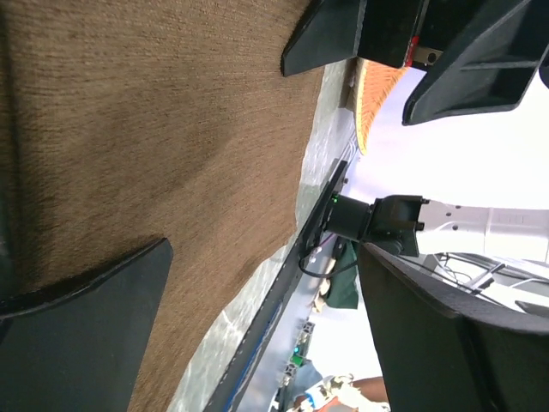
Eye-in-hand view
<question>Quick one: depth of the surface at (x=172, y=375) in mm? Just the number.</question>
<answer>200</answer>
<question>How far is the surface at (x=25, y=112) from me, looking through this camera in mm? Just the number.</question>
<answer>80</answer>
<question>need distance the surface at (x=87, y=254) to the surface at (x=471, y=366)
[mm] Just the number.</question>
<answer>110</answer>
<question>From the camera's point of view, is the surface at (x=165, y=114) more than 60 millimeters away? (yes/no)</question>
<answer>Yes</answer>
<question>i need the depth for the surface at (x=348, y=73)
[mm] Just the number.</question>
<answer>413</answer>
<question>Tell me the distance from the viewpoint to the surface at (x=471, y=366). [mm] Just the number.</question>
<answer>62</answer>
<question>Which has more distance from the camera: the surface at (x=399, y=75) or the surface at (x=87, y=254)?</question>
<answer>surface at (x=399, y=75)</answer>
